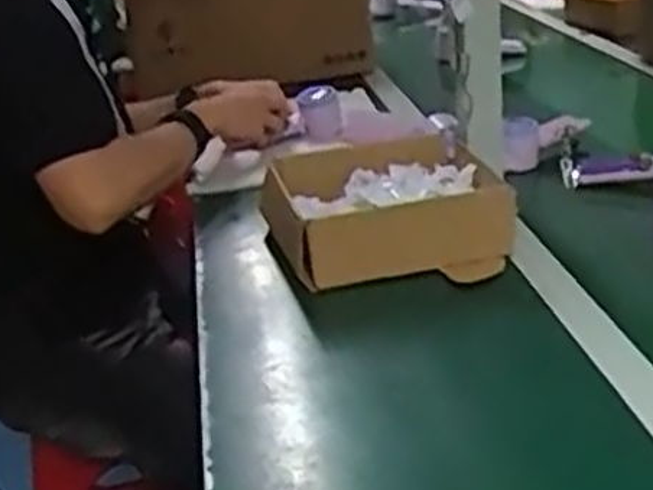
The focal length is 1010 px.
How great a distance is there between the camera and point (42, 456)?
1366 millimetres

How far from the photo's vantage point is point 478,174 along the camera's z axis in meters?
0.99

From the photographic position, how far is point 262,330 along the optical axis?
0.91m

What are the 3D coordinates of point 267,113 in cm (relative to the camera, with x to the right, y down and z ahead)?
(-7.2, -16.4, 126.1)

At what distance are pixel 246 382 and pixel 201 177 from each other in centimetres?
40.2

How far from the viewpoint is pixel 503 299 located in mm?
913

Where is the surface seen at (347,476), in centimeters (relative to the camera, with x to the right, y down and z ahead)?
(2.0, 21.5, 94.8)

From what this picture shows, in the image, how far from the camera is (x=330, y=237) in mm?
906

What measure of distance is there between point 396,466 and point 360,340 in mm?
130

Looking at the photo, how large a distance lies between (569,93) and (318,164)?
1.15m

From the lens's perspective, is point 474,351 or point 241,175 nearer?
point 474,351

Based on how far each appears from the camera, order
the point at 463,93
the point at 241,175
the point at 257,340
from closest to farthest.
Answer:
the point at 257,340, the point at 463,93, the point at 241,175

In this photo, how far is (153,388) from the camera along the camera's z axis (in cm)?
126.1

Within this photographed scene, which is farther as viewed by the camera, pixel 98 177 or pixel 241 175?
pixel 241 175

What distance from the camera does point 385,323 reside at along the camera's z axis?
0.92 meters

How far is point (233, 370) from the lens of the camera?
881 millimetres

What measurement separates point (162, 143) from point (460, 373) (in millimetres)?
404

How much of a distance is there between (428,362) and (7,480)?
0.77 m

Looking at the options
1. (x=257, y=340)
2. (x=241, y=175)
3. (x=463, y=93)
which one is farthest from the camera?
(x=241, y=175)

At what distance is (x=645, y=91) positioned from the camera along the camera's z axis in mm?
1694

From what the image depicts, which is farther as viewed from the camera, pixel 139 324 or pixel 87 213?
pixel 139 324

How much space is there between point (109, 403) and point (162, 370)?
0.243 feet

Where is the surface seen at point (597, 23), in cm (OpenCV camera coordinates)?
(52.1, -42.5, 190.5)
